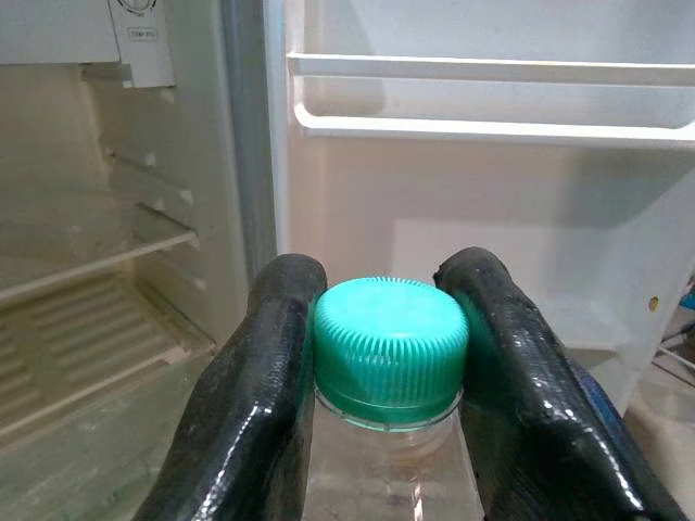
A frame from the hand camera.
Input: At what distance from the camera does point (421, 198) appear? Give it in mm.
Output: 417 millimeters
Input: What's the depth of point (661, 384) in this frame? Give it in mm.
Output: 1180 millimeters
Input: Order point (138, 482) and point (534, 332) by distance to the camera: which is closest?
Output: Point (534, 332)
Input: Give the depth of point (281, 139) relative to the camera. Give it in mm.
Output: 333 millimeters
Input: For this photo, is point (622, 170) or point (273, 283) closer to the camera?
Output: Point (273, 283)
